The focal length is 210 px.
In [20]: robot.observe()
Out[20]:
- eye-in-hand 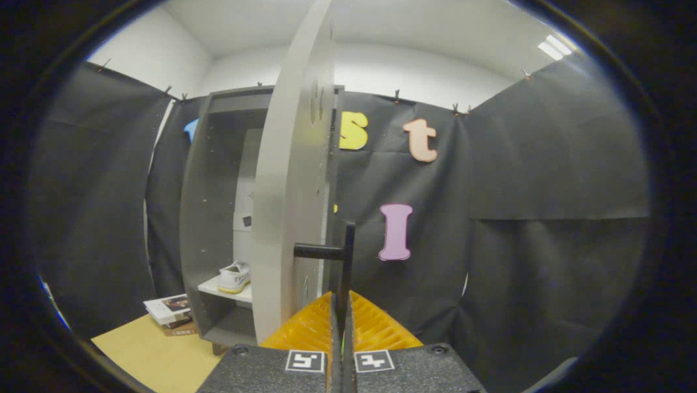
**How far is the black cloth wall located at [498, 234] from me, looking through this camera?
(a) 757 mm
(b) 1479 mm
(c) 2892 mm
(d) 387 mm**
(a) 757 mm

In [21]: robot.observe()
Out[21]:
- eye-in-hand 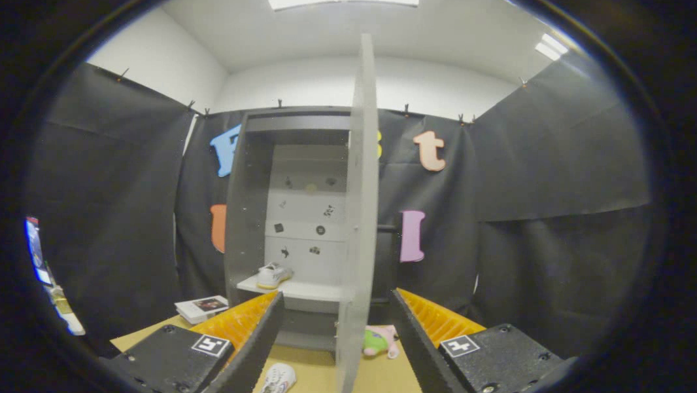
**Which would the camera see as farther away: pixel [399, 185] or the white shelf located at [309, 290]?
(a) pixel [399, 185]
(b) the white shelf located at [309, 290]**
(a) pixel [399, 185]

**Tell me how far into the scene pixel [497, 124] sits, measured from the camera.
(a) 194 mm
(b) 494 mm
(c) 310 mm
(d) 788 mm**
(d) 788 mm

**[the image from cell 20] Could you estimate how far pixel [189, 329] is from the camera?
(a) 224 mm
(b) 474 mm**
(b) 474 mm

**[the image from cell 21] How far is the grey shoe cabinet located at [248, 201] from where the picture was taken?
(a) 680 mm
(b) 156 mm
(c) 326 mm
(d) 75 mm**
(a) 680 mm

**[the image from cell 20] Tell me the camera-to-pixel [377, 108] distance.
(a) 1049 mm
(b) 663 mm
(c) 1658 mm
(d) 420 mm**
(a) 1049 mm

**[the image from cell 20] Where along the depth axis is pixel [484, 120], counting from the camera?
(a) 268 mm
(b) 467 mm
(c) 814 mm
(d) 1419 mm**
(c) 814 mm

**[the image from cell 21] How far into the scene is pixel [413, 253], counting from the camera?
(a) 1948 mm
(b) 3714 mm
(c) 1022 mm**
(c) 1022 mm

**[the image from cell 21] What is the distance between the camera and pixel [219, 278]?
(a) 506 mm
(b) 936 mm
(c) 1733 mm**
(b) 936 mm

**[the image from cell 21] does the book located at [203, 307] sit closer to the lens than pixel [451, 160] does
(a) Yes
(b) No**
(a) Yes

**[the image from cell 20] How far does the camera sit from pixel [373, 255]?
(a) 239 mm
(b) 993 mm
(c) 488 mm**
(b) 993 mm

